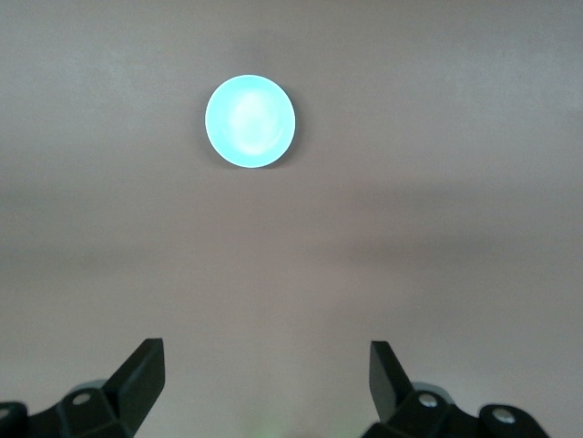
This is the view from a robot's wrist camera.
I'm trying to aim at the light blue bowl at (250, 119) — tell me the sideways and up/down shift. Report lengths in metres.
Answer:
left by 0.049 m; up by 0.164 m
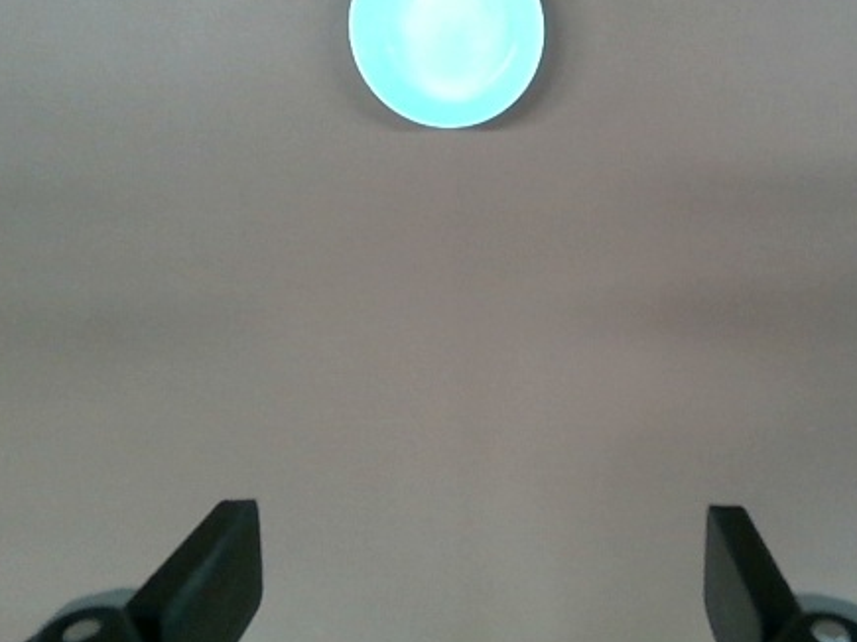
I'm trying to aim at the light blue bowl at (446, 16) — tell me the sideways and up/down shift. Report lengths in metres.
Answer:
left by 0.048 m; up by 0.170 m
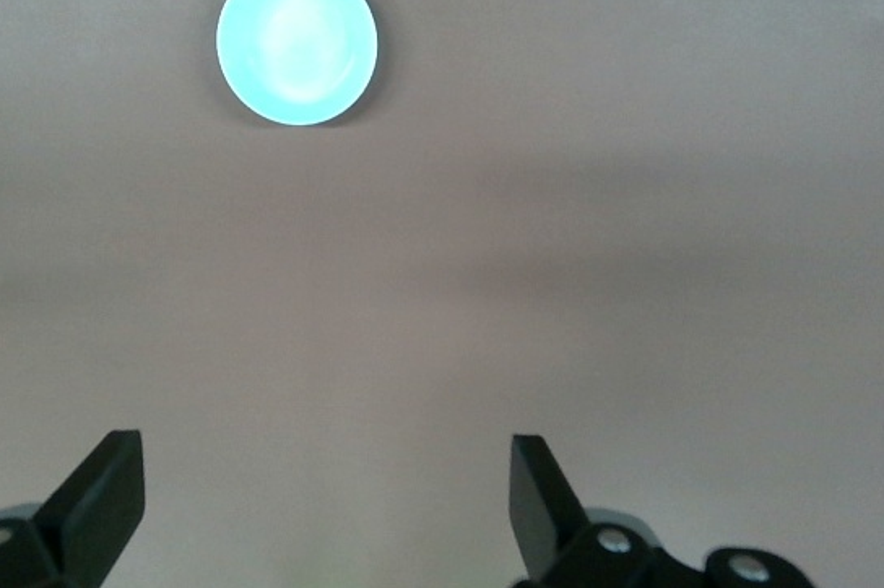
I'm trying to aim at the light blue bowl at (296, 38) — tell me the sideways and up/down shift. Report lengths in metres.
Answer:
left by 0.049 m; up by 0.166 m
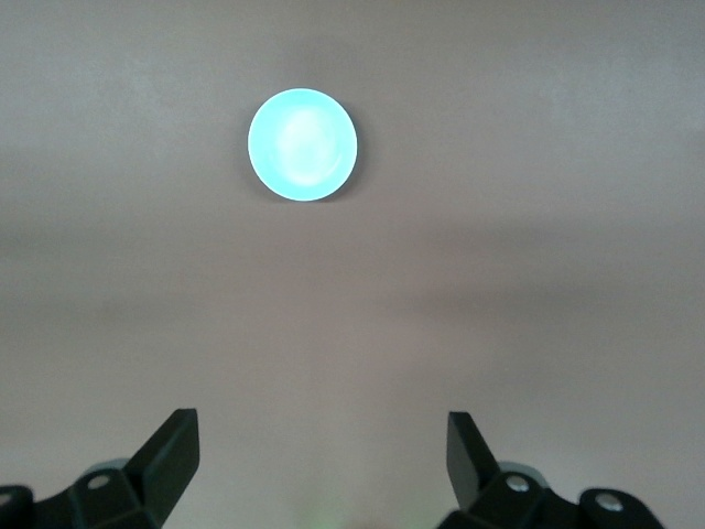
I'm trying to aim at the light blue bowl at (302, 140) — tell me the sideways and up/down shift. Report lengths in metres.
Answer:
left by 0.049 m; up by 0.168 m
